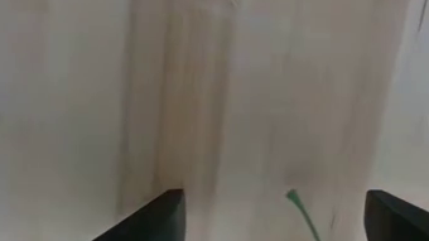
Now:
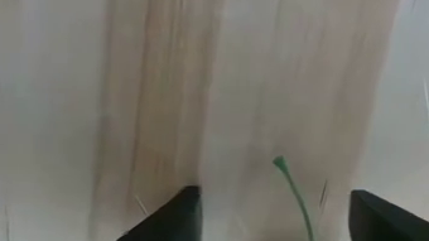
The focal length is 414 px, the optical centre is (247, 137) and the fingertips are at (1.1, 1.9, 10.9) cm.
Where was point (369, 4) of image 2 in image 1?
[373, 42]
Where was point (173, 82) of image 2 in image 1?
[195, 118]
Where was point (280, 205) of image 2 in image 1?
[293, 231]
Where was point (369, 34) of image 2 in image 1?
[373, 70]
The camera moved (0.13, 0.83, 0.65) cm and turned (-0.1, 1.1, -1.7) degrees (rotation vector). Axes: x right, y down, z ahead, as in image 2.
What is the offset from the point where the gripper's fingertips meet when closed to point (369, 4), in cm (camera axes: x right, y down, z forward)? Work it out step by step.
Match in image 1: (373, 42)
Lens distortion: small
Corrected for the turn = (373, 42) rotated by (0.1, -1.1, 1.7) degrees = (367, 45)
Shift in y = 45 − 4 = 41 px
Pixels from centre = 45 − 137 = -92 px
Depth = (focal length × move down − pixels from centre × move ahead) / shift = (414 × 0.83 − (-92) × 0.65) / 41 = (343.62 − (-59.8)) / 41 = 403.42 / 41 = 9.8 cm
Right of the camera = (x − centre x) × depth / focal length = (369 − 247) × 9.8 / 414 = 2.9 cm
Down from the camera = (y − centre y) × depth / focal length = (4 − 137) × 9.8 / 414 = -3.1 cm
From the fingertips = (right, down, depth) − fingertips = (2.9, -3.1, 9.8) − (1.1, 1.9, 10.9) = (1.8, -5.0, -1.1) cm
Between the fingers? no
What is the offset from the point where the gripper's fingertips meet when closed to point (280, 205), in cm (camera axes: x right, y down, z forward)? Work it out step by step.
Match in image 1: (293, 231)
Lens distortion: small
Corrected for the turn = (293, 231) rotated by (0.1, -1.1, 1.7) degrees = (282, 231)
Shift in y = 231 − 205 = 26 px
Pixels from centre = 231 − 137 = 94 px
Depth = (focal length × move down − pixels from centre × move ahead) / shift = (414 × 0.83 − 94 × 0.65) / 26 = (343.62 − 61.1) / 26 = 282.52 / 26 = 10.9 cm
Right of the camera = (x − centre x) × depth / focal length = (280 − 247) × 10.9 / 414 = 0.9 cm
Down from the camera = (y − centre y) × depth / focal length = (205 − 137) × 10.9 / 414 = 1.8 cm
From the fingertips = (right, down, depth) − fingertips = (0.9, 1.8, 10.9) − (1.1, 1.9, 10.9) = (-0.2, -0.1, 0.0) cm
Between the fingers? yes
